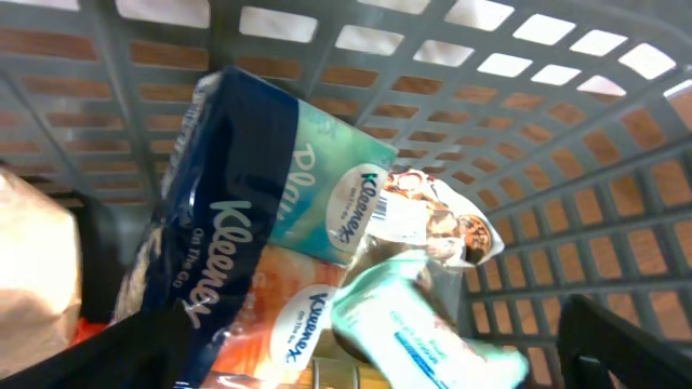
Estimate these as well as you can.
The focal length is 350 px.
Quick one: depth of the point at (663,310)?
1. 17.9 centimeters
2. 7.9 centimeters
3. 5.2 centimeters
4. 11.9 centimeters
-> 1. 17.9 centimeters
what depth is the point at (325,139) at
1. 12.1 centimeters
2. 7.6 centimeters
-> 1. 12.1 centimeters
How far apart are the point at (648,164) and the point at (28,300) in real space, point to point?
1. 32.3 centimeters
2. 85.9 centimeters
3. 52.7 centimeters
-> 1. 32.3 centimeters
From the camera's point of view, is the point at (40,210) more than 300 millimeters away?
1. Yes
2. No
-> 2. No
